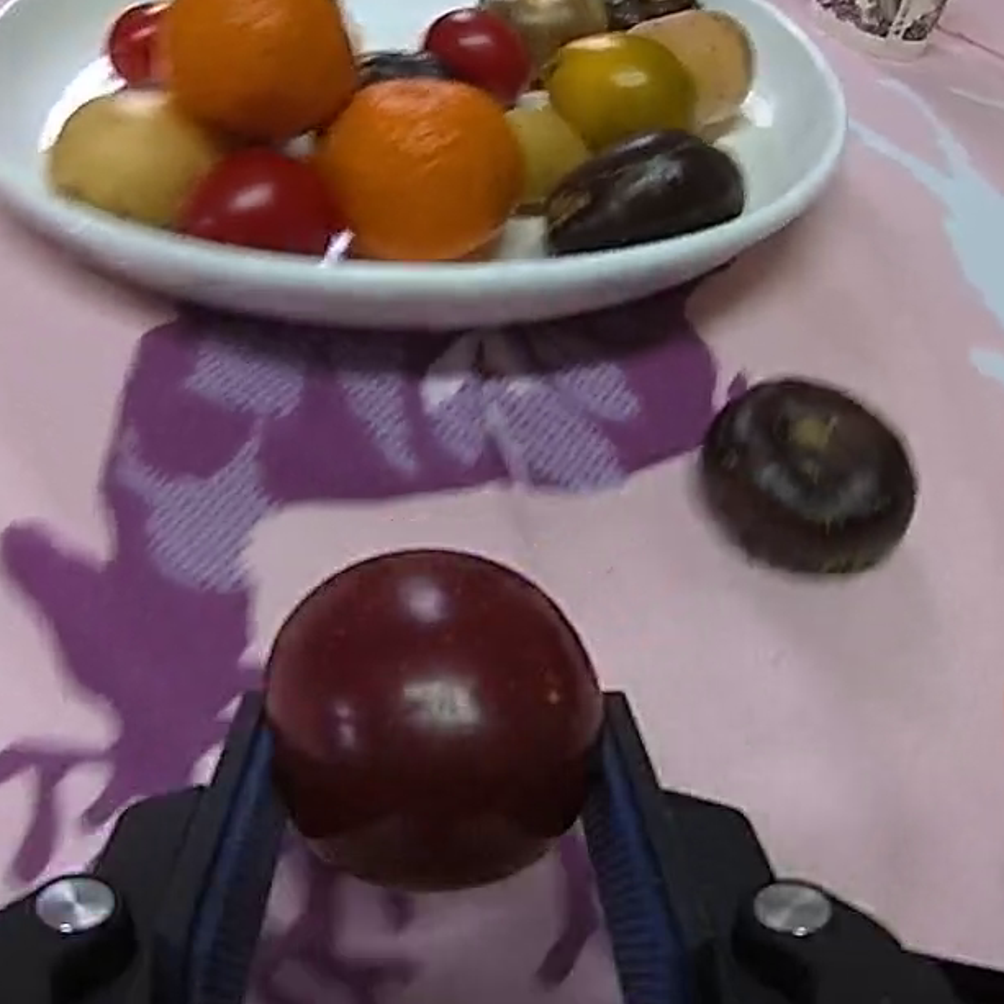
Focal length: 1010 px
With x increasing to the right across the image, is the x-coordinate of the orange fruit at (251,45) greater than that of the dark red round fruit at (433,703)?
No
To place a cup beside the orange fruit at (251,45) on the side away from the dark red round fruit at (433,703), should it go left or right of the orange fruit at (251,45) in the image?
Left
